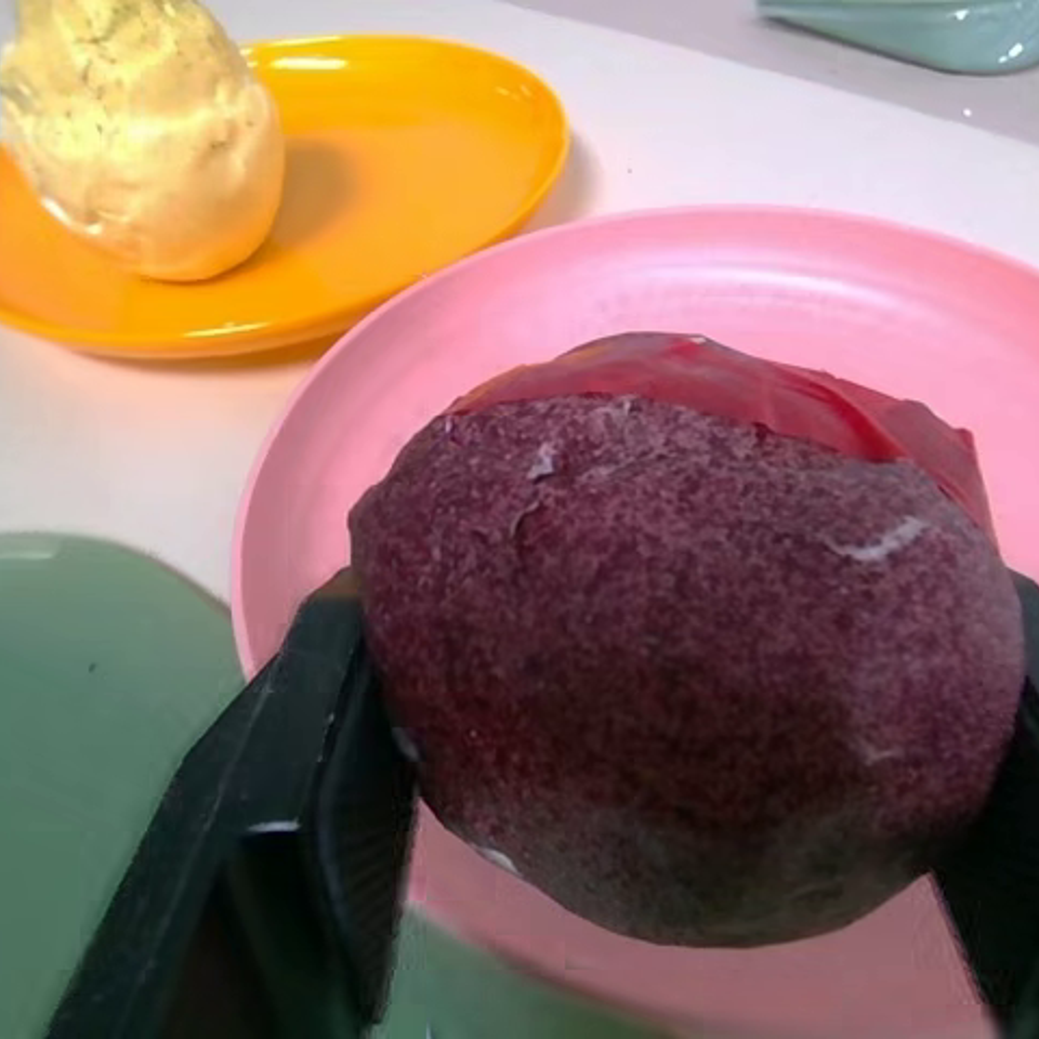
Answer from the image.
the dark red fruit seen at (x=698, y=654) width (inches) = 2
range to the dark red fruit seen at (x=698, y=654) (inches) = 2
